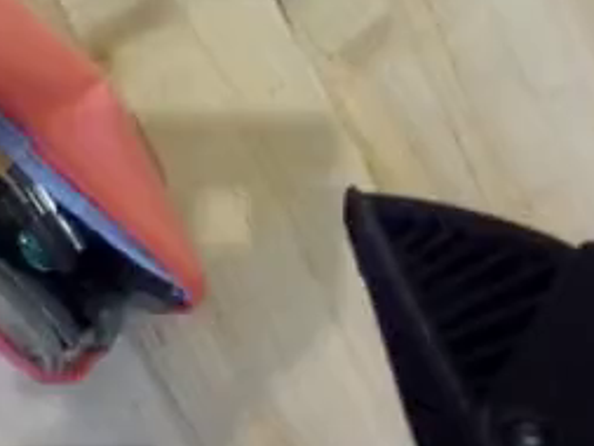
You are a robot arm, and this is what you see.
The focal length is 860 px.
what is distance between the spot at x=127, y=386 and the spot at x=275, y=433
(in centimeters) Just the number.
8
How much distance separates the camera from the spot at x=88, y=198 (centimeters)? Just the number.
31
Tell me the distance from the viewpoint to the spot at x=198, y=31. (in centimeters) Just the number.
39
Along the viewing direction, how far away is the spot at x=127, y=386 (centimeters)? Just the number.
40
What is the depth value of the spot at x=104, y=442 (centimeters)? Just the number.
41
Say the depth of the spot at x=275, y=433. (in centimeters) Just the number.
43
